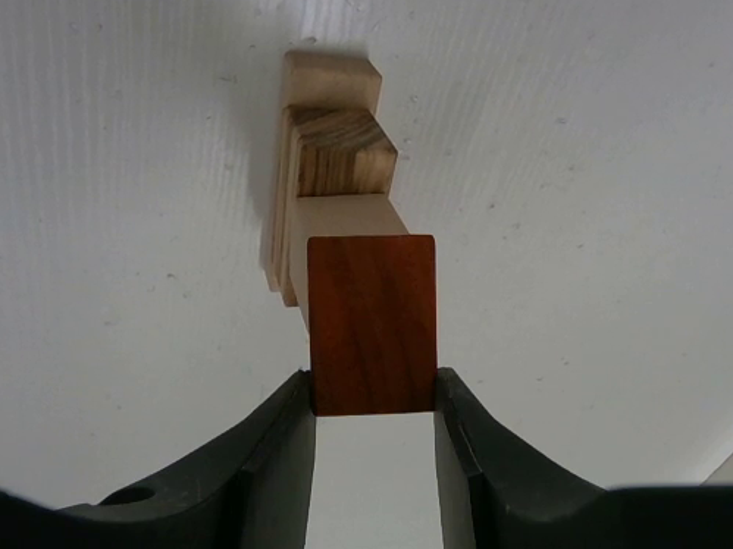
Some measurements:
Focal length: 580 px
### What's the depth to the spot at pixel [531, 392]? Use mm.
360mm

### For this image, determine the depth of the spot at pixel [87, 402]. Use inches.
10in

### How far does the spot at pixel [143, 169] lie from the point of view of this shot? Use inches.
8in

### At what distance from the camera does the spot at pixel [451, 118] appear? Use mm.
224mm

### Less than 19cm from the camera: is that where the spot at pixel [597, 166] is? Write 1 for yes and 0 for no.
0

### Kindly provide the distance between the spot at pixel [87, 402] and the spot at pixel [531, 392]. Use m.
0.25m

